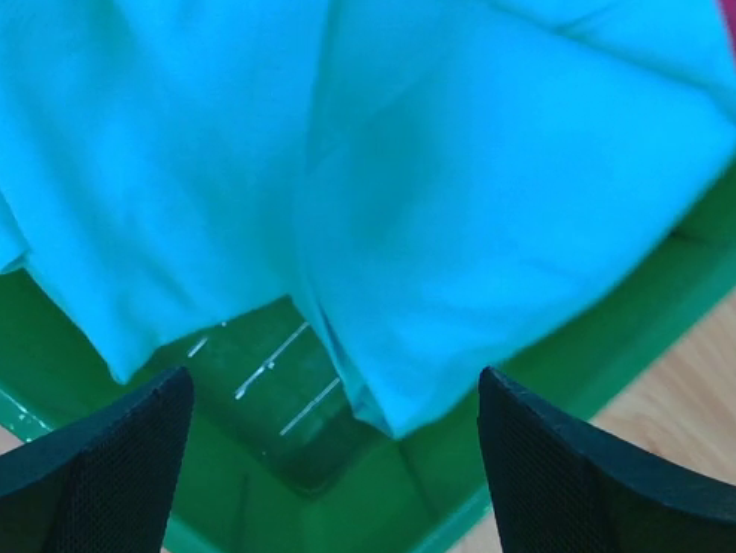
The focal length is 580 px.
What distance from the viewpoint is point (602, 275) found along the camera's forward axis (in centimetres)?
18.8

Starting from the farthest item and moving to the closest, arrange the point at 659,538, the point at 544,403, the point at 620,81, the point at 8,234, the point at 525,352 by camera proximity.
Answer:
the point at 525,352 → the point at 620,81 → the point at 8,234 → the point at 544,403 → the point at 659,538

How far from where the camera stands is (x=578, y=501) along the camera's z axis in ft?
0.286

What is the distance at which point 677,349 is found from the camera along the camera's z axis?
25.5 centimetres

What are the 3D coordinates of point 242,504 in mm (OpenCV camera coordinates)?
(-44, 80, 199)

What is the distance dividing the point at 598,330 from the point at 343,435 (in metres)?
0.106

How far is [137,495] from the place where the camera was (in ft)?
0.342

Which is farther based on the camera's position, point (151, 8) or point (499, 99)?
point (499, 99)

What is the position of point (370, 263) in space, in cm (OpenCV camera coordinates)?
(0.0, -0.4, 17.1)

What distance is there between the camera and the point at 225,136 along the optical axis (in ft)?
0.465

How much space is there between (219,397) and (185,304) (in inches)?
2.32

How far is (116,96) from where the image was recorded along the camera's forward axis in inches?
5.62

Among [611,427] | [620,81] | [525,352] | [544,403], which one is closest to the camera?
[544,403]

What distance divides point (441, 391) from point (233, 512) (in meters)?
0.082

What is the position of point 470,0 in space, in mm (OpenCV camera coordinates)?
(26, -72, 155)

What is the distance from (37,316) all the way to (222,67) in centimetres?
10.5

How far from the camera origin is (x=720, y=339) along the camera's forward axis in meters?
0.257

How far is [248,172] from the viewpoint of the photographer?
0.146m

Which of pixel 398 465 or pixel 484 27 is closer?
pixel 484 27

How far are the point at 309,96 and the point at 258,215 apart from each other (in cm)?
3.6

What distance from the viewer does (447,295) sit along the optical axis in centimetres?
18.3

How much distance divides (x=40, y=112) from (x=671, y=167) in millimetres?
177

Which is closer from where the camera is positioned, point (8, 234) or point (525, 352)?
point (8, 234)
